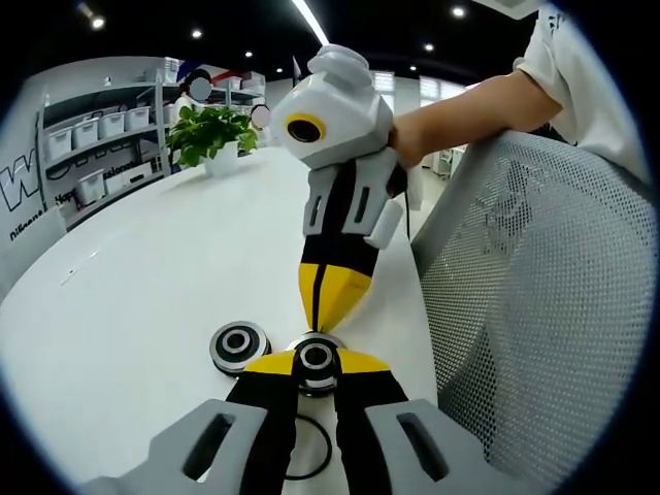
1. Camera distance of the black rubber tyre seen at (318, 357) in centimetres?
12.2
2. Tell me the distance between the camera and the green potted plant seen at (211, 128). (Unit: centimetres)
59.7
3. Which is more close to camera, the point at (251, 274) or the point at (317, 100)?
point at (317, 100)
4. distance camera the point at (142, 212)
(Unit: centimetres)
44.1
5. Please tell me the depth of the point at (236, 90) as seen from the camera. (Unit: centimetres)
276.8
